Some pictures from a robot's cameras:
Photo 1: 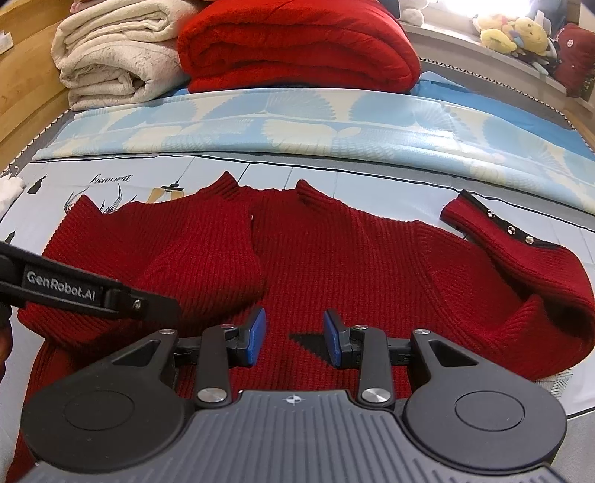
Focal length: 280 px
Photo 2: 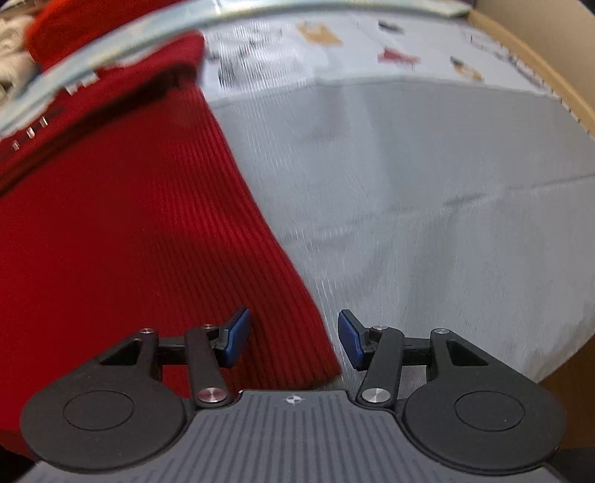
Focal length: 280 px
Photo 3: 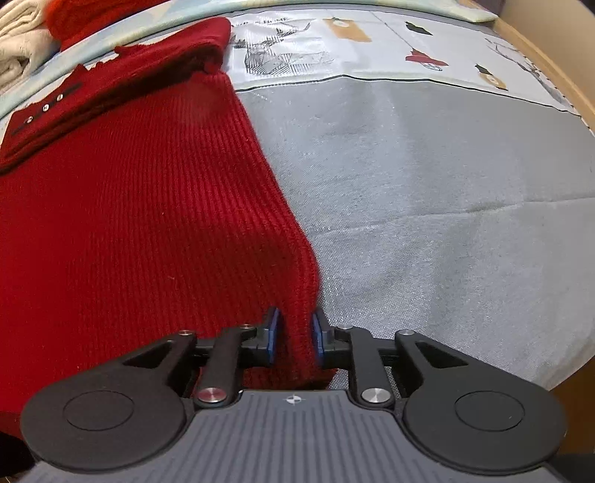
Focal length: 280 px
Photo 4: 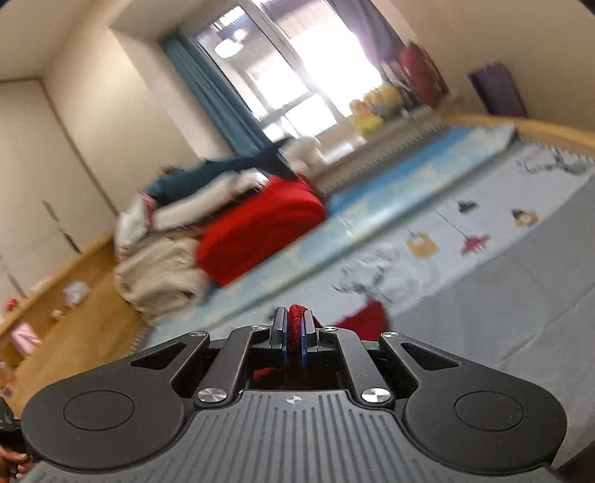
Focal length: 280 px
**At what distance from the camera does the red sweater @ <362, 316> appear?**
about 0.535 meters

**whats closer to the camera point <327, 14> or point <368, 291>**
point <368, 291>

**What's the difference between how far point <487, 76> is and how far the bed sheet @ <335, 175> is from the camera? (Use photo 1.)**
about 0.346 meters

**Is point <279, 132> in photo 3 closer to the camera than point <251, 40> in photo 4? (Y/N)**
Y

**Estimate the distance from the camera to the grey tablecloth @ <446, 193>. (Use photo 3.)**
about 0.209 meters

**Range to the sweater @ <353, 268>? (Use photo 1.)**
about 0.273 meters

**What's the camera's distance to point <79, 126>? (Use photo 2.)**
about 0.264 meters

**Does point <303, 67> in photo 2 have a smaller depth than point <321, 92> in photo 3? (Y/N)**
N

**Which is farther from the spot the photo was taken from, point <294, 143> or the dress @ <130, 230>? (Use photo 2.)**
point <294, 143>

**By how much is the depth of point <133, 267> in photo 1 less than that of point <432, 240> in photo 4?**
0.332 meters

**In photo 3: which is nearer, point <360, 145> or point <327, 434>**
point <327, 434>

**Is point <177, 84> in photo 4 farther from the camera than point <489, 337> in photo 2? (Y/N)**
Y

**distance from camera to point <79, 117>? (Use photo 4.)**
about 1.446 meters

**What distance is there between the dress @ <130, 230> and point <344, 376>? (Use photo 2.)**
about 0.195 meters

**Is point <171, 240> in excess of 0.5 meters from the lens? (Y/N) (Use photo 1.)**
N

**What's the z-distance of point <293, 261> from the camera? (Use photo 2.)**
about 0.194 meters

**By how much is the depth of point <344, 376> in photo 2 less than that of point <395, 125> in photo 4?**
1.175 meters

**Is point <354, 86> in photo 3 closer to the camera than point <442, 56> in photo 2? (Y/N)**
Y

